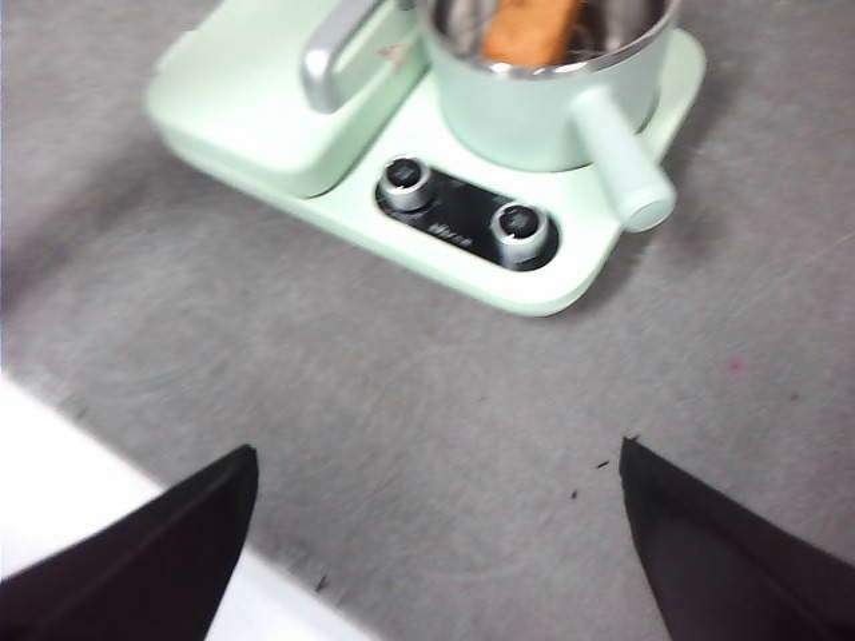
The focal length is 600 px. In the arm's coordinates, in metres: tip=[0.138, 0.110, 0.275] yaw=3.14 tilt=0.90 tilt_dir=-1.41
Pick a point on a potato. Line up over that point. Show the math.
Potato: pixel (532, 30)
Going straight down, the gripper lands at: (524, 591)
Offset right in the picture ≈ 0.033 m
Offset up in the picture ≈ 0.288 m
Picture right, in the arm's axes = (cos(yaw), sin(yaw)) = (cos(3.14), sin(3.14)) = (-1.000, 0.002)
Picture up, in the arm's axes = (-sin(yaw), cos(yaw)) = (-0.002, -1.000)
Move = offset right × picture right + offset up × picture up = 0.033 × (-1.000, 0.002) + 0.288 × (-0.002, -1.000) = (-0.034, -0.288) m
New position = tip + move = (0.138, 0.110) + (-0.034, -0.288) = (0.104, -0.178) m
Length of the move = √((-0.034)² + (-0.288)²) = 0.290 m
Lined up to begin with (within 0.02 m)? 0.290 ≥ 0.02, so no
